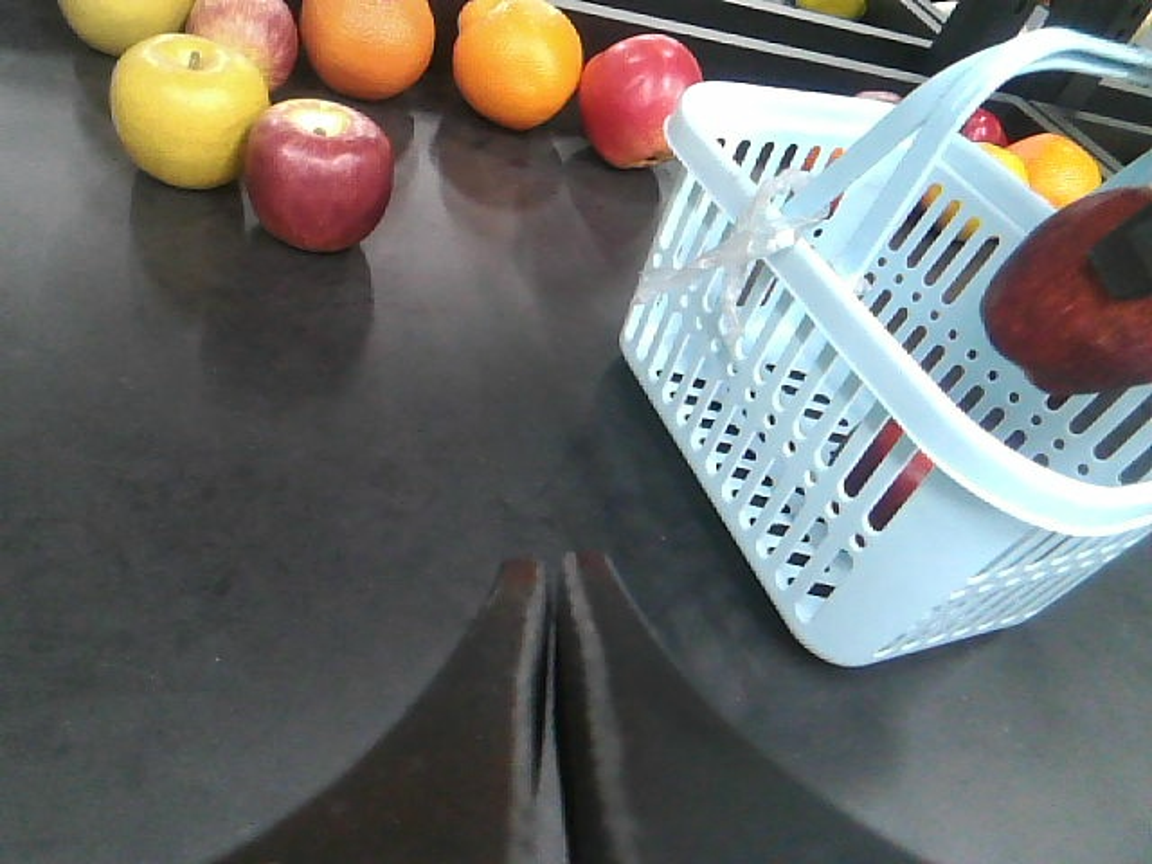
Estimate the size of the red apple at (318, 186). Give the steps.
Actual size ≈ 8.2 cm
Opposite edges: (318, 99), (318, 251)
Size in pixels = 251 - 99 = 152 px
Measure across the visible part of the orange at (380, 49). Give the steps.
Actual size ≈ 8.8 cm
Opposite edges: (305, 49), (432, 49)
Size in pixels = 432 - 305 = 127 px
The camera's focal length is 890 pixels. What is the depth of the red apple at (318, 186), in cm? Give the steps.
Distance from the camera = focal length · actual size / size in pixels = 890 · 8.2 / 152 = 48.0 cm
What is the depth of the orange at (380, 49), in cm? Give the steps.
Distance from the camera = focal length · actual size / size in pixels = 890 · 8.8 / 127 = 61.7 cm
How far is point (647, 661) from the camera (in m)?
0.088
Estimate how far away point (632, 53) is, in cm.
64.6
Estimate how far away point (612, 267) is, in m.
0.594
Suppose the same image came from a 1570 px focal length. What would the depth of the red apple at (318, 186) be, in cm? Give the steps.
Distance from the camera = focal length · actual size / size in pixels = 1570 · 8.2 / 152 = 84.7 cm
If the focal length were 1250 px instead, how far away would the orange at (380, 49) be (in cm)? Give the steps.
Distance from the camera = focal length · actual size / size in pixels = 1250 · 8.8 / 127 = 86.6 cm
